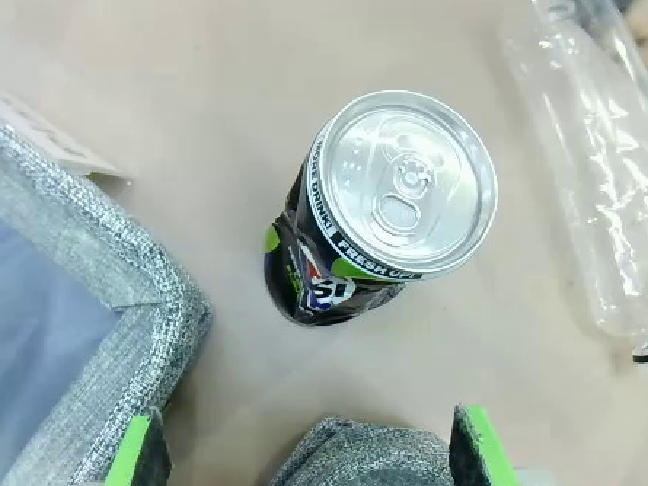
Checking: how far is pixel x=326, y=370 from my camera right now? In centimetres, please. 25.6
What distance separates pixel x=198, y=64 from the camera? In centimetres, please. 27.3
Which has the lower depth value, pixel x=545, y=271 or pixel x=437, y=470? pixel x=437, y=470
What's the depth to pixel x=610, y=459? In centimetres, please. 28.0
